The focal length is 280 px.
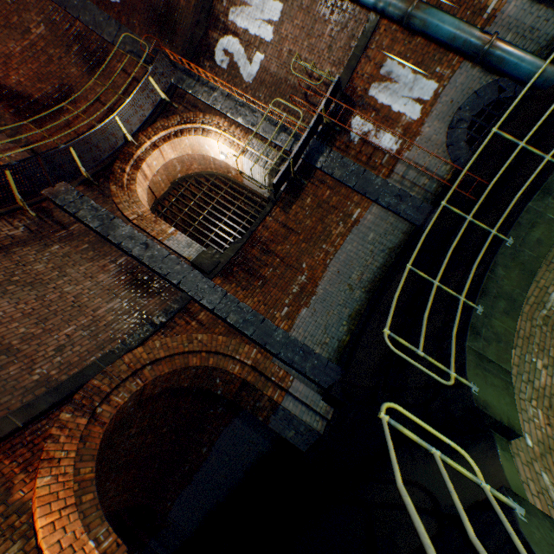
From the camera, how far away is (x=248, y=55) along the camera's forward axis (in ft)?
28.7

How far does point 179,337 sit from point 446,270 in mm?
6165

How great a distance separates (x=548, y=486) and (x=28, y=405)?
7.02m

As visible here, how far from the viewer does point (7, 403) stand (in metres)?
4.12

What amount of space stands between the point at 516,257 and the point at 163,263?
7.50 metres

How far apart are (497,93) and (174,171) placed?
10.7 m

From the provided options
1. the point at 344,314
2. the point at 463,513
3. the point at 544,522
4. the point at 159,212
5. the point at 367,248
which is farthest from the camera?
the point at 159,212

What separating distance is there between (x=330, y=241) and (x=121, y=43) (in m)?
9.45

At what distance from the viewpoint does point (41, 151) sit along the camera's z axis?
27.5ft

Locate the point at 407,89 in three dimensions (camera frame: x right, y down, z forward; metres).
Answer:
(3.63, -5.22, 7.72)

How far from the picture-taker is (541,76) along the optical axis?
246 inches

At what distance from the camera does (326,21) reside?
7805 millimetres

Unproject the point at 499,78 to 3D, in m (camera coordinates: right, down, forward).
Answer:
(5.50, -4.93, 6.87)

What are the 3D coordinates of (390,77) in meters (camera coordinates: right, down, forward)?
(3.19, -5.59, 7.76)

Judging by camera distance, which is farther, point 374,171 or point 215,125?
point 215,125

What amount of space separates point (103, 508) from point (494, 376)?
14841 mm

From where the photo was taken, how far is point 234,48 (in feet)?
28.9

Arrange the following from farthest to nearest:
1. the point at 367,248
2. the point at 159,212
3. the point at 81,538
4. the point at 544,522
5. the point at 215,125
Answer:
1. the point at 159,212
2. the point at 215,125
3. the point at 367,248
4. the point at 81,538
5. the point at 544,522

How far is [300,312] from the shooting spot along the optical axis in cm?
762

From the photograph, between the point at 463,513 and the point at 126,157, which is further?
the point at 126,157

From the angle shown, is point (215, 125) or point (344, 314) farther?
point (215, 125)

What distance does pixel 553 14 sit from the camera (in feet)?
20.0

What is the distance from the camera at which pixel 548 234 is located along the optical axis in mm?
4727
